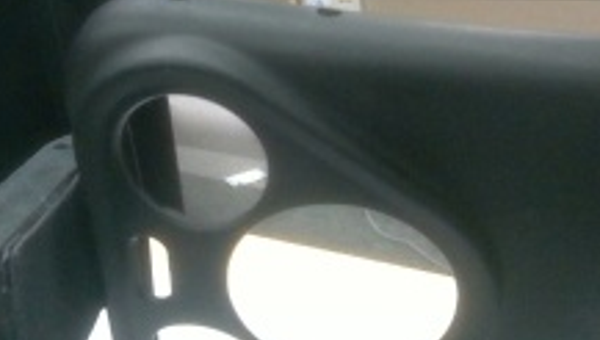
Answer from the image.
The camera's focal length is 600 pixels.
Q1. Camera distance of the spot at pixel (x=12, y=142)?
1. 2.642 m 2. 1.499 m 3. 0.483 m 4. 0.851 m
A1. 2

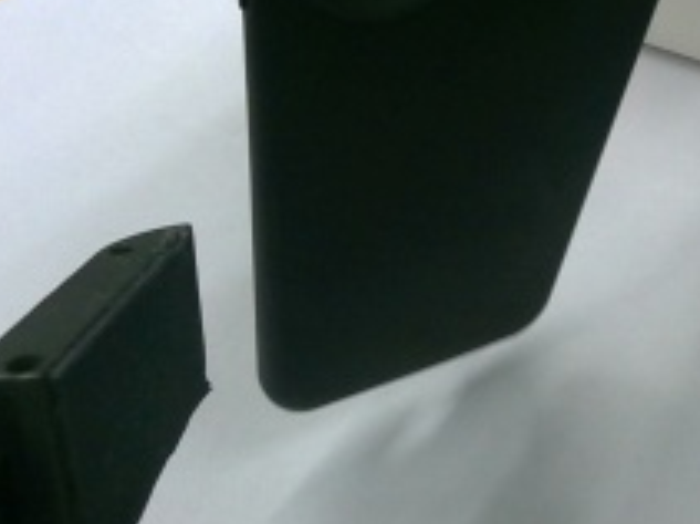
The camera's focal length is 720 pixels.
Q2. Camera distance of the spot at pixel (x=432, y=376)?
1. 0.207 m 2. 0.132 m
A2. 1

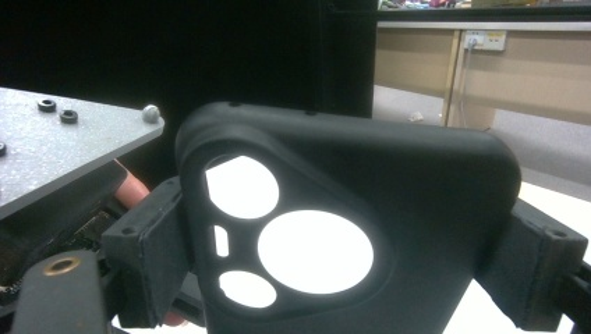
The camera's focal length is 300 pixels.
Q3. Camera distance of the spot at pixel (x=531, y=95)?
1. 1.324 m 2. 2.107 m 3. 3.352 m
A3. 1

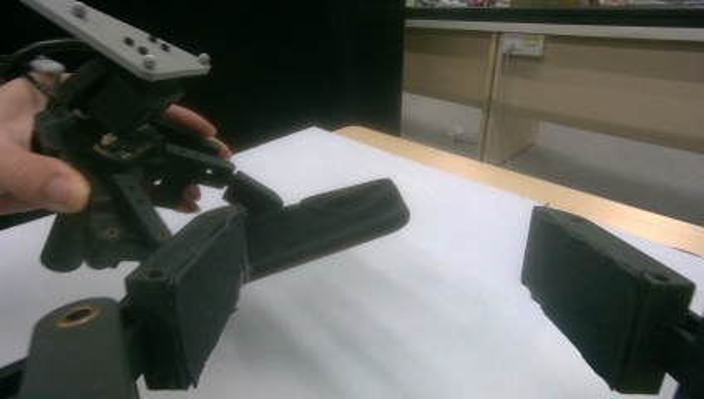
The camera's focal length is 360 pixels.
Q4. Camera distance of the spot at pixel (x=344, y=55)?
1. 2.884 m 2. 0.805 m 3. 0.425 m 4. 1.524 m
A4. 4

